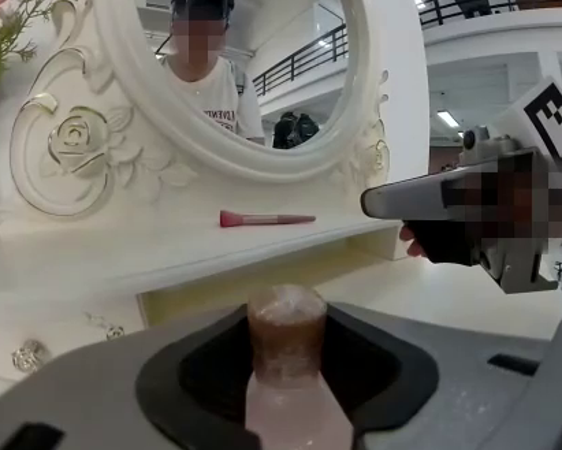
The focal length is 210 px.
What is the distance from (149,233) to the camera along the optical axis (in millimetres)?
208

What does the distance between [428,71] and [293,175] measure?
3395 mm

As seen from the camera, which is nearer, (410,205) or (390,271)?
(410,205)

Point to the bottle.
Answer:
(298, 430)

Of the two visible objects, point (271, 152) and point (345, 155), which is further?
point (345, 155)

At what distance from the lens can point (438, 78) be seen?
2.216m

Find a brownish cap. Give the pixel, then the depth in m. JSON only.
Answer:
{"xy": [287, 327], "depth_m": 0.086}

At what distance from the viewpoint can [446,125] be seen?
3.464 meters

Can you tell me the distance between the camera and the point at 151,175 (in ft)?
0.684

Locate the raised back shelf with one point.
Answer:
(114,260)

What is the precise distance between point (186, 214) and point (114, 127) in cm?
13.0

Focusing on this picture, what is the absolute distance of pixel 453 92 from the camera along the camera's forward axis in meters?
2.578

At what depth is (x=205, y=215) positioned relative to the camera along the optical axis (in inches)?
10.18

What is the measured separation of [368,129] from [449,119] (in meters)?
4.846

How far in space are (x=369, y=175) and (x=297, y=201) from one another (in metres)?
0.209

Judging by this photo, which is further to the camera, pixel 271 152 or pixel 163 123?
pixel 271 152

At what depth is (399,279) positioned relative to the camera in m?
0.316

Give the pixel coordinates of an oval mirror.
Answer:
(250, 19)

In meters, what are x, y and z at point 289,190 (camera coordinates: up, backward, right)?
(0.054, -0.324, 0.013)

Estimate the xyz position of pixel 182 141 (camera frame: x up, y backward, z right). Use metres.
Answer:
(0.093, -0.209, -0.112)

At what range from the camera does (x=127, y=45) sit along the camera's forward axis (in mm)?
140
